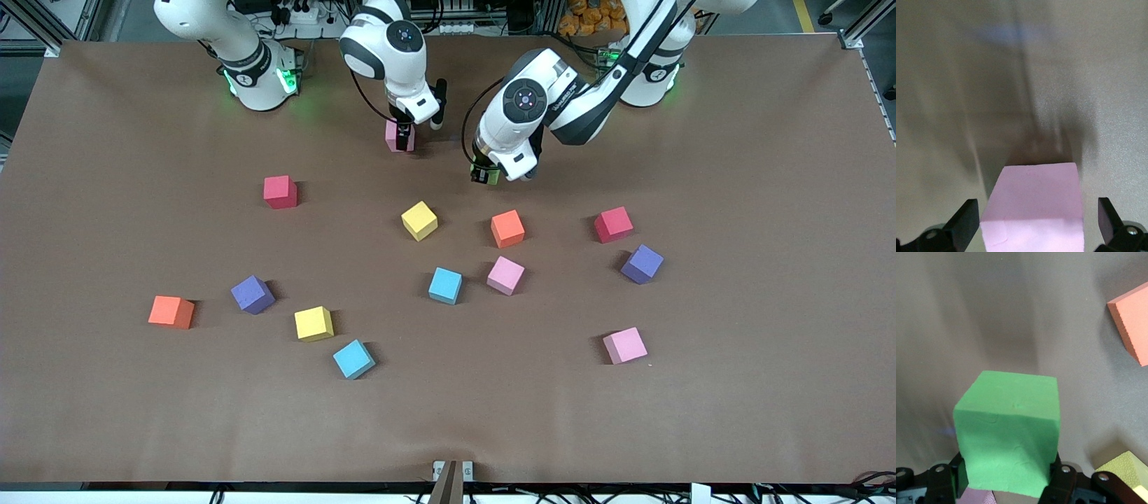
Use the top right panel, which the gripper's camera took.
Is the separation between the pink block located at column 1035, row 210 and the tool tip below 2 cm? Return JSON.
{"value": false}
